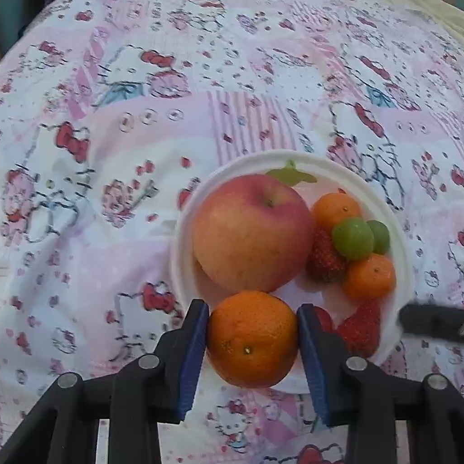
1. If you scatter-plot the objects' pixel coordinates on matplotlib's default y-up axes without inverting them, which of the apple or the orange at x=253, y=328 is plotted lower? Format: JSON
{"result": "the apple"}
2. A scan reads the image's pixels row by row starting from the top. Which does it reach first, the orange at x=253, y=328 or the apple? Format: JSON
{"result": "the apple"}
